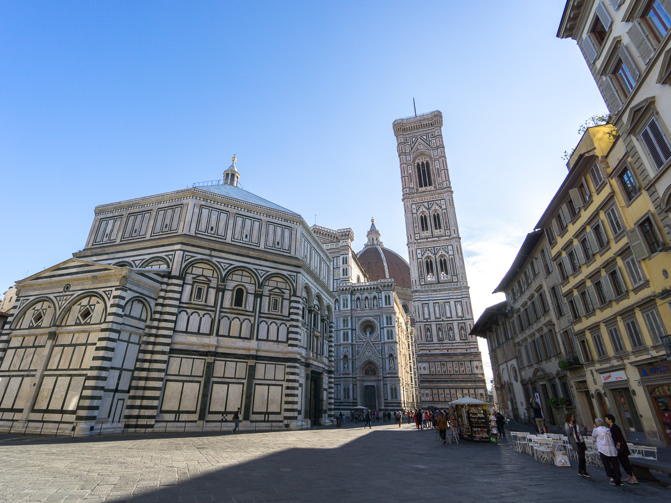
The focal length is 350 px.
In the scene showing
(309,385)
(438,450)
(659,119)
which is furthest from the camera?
(309,385)

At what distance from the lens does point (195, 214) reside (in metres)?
23.4

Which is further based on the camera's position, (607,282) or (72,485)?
(607,282)

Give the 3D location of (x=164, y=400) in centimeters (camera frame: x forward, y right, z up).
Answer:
(1875, -945, -821)

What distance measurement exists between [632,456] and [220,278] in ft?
66.2

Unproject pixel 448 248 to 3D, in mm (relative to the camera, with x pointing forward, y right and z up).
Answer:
(58432, 18730, 565)

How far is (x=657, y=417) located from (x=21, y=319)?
1186 inches

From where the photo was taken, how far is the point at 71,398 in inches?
632

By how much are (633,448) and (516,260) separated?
18615mm

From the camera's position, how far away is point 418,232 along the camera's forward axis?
61.1 meters

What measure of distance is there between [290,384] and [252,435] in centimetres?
469

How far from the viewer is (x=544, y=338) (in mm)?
23339

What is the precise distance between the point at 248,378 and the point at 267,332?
9.74ft

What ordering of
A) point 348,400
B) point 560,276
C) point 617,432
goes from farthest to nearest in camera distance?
point 348,400 → point 560,276 → point 617,432

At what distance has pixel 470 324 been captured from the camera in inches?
2104

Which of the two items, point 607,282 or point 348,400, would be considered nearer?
point 607,282

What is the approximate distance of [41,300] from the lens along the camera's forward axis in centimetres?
1899

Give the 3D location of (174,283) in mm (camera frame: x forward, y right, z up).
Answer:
(20815, -9864, -1974)

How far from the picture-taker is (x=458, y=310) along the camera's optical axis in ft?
179

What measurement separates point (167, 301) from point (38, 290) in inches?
282

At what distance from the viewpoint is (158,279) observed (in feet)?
67.1

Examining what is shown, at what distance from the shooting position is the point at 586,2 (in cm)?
1451

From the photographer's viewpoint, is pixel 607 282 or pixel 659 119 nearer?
pixel 659 119
